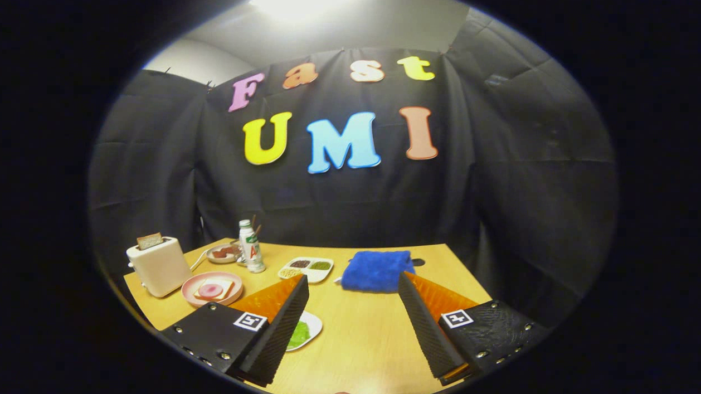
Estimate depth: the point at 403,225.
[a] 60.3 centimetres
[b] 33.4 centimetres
[a]
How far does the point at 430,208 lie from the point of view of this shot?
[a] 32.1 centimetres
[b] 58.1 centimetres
[b]
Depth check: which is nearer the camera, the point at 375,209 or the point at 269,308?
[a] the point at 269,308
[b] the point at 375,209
[a]
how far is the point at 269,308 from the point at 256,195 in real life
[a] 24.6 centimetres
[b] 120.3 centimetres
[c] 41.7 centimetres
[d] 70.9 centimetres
[d]
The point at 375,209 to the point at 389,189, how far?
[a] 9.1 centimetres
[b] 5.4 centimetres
[a]
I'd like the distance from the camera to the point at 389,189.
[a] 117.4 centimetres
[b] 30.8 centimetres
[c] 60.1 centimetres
[c]
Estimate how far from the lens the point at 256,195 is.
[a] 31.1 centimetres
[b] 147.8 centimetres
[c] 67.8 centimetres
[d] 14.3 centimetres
[c]
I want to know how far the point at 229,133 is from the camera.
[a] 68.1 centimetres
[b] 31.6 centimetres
[a]
